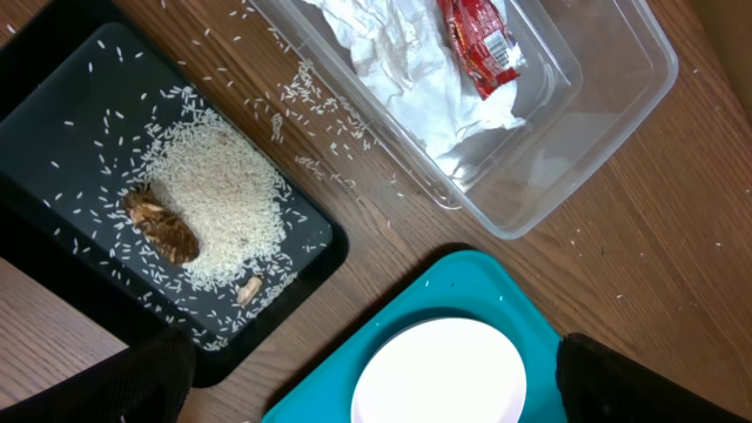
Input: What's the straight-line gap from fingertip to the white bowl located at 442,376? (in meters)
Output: 0.34 m
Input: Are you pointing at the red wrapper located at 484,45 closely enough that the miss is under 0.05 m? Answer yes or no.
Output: No
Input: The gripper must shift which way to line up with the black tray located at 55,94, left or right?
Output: Left
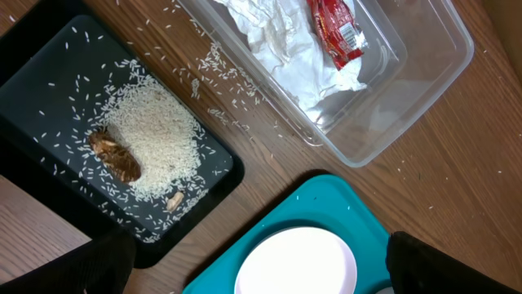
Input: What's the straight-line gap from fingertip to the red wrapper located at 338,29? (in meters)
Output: 0.30 m
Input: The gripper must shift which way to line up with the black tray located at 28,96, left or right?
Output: Left
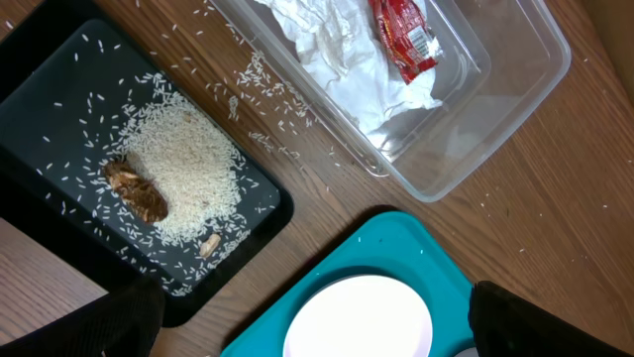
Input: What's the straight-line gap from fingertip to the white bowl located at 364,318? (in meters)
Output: 0.34 m
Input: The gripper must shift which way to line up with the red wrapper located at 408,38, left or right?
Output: Right
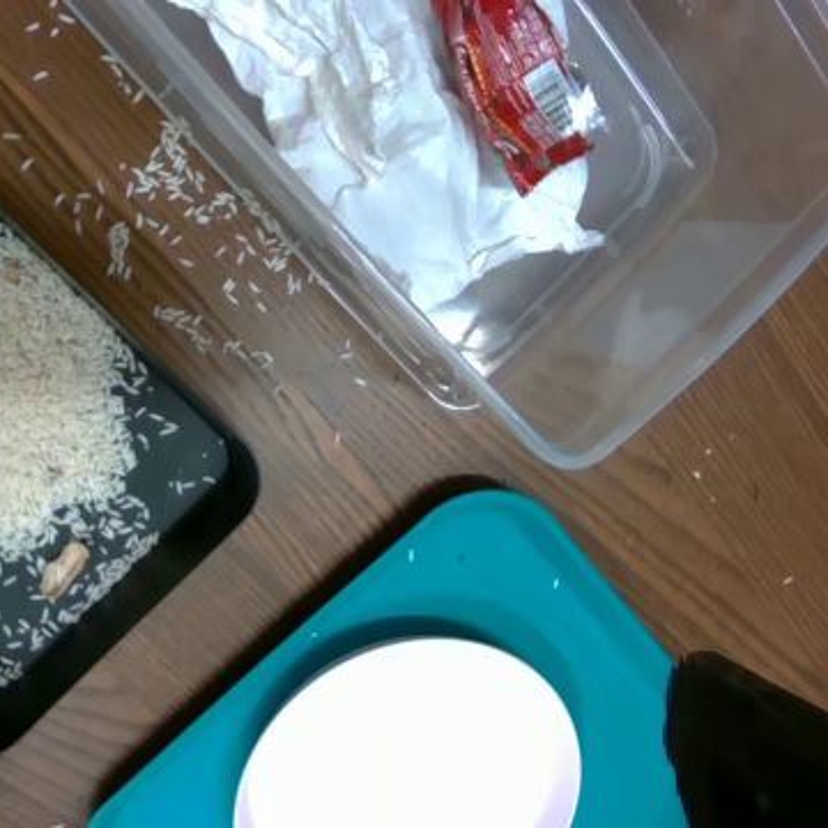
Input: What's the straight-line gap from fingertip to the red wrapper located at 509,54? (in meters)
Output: 0.30 m
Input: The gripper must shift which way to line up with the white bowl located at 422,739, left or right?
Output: Right
